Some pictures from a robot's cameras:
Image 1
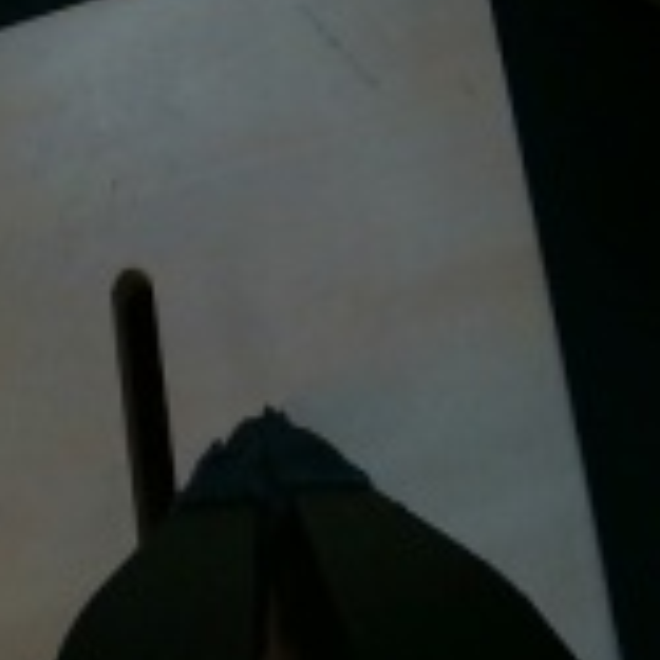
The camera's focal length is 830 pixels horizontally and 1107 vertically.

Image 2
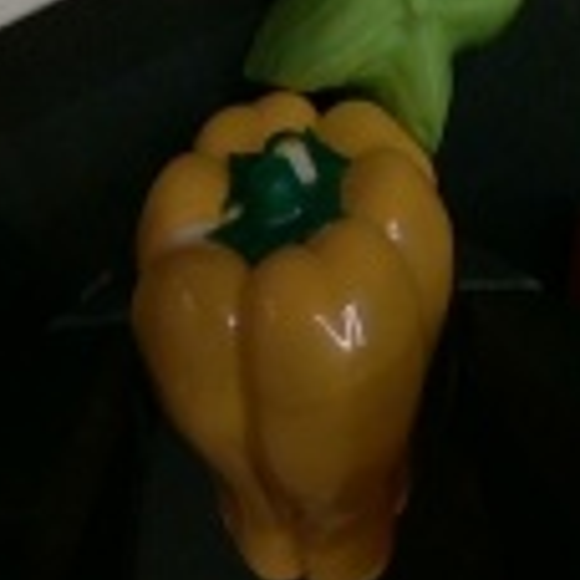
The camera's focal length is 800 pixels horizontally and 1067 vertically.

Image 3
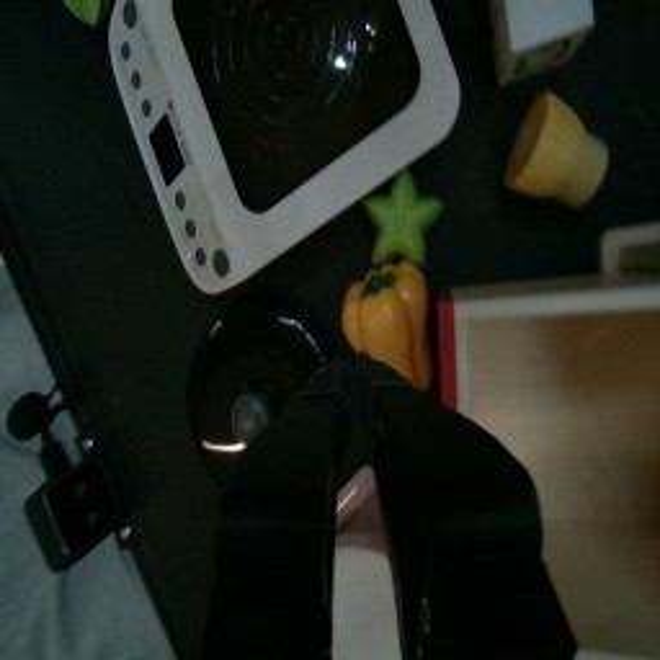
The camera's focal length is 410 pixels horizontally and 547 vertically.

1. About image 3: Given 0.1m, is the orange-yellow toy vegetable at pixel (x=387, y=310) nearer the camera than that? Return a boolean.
False
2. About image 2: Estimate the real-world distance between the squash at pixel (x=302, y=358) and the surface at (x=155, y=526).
About 0.073m.
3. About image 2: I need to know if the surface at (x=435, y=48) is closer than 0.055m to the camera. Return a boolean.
False
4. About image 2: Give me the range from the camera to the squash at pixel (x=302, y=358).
About 0.106m.
